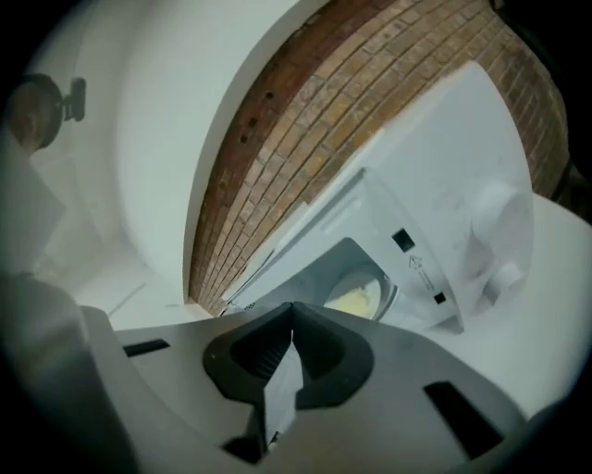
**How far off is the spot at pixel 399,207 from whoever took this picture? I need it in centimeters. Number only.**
9.0

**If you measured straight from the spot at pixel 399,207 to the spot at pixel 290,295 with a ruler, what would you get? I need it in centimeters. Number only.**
37.7

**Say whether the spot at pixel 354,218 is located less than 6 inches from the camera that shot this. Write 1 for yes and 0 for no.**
1

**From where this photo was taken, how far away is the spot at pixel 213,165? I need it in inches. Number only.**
20.6

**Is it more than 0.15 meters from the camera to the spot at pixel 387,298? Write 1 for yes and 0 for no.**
1

